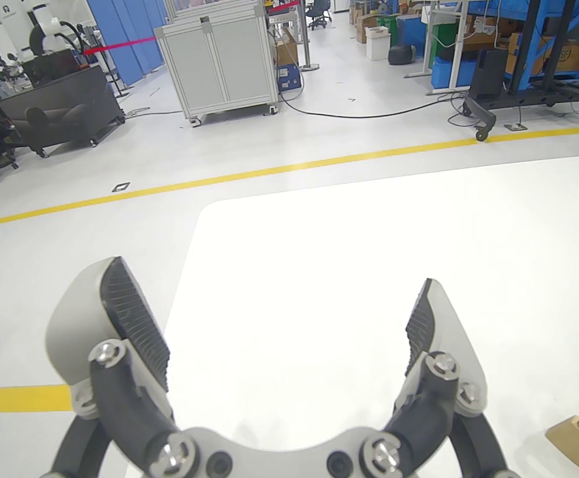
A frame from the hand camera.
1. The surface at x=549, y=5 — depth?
The camera is separated from the surface at x=549, y=5 by 1.894 m.
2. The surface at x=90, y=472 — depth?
The camera is separated from the surface at x=90, y=472 by 0.062 m.
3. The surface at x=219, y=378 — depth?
The camera is separated from the surface at x=219, y=378 by 0.244 m.
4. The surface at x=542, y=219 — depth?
The camera is separated from the surface at x=542, y=219 by 0.333 m.
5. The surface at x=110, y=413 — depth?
The camera is separated from the surface at x=110, y=413 by 0.062 m.
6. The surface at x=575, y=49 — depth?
The camera is separated from the surface at x=575, y=49 by 2.129 m.
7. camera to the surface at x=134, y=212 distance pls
Relative to the camera, the surface at x=134, y=212 sits at a depth of 1.804 m.
